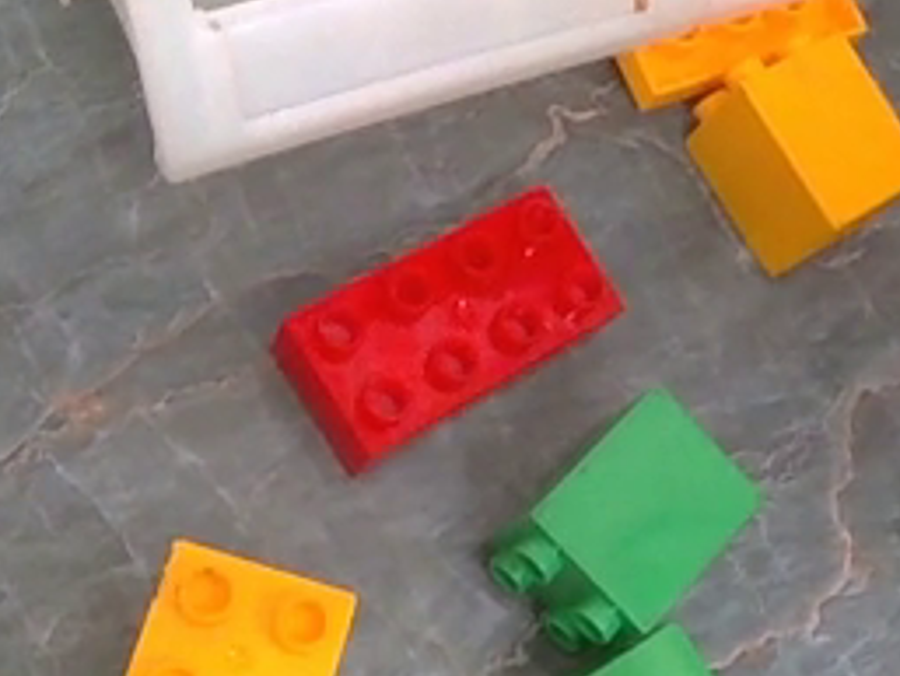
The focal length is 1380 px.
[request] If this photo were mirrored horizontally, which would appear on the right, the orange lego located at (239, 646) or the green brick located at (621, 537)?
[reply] the orange lego
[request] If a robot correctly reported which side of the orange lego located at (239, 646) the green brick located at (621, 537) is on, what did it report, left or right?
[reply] right
